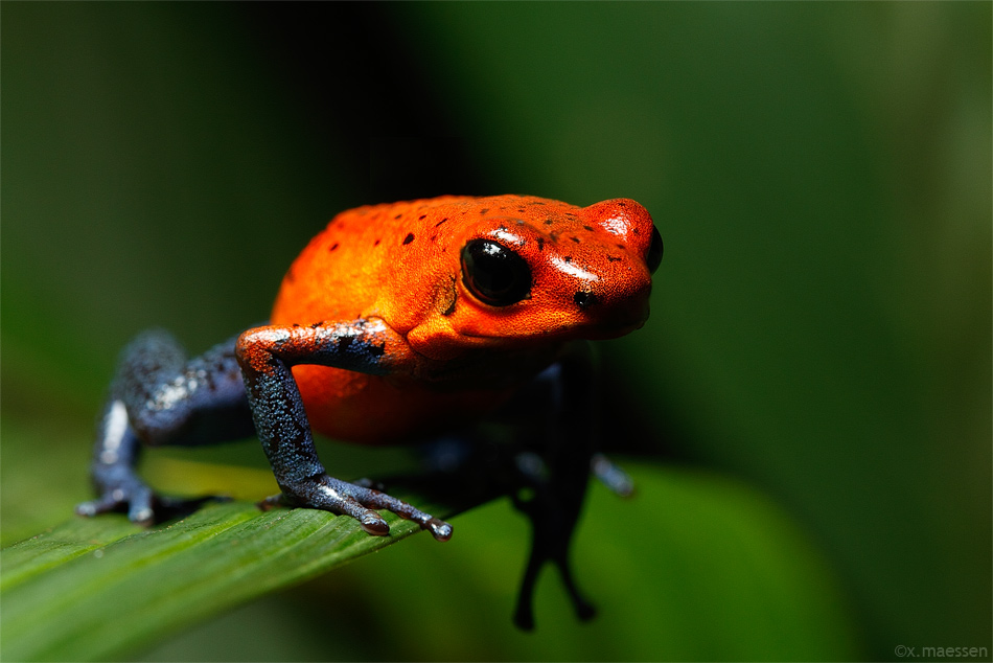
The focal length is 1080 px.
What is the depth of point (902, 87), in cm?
5.7
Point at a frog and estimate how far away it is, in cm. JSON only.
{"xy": [407, 362], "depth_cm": 4.1}
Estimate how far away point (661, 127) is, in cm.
6.1
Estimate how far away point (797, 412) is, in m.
0.061
